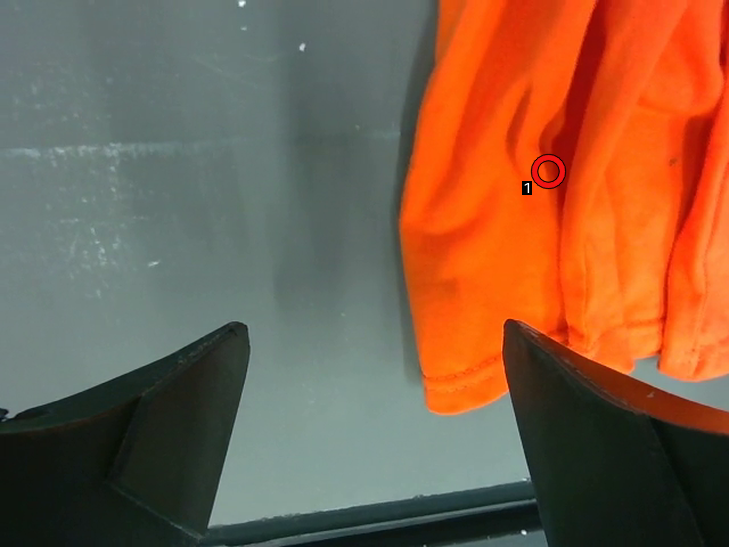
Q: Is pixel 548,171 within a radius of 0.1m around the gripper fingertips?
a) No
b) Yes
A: b
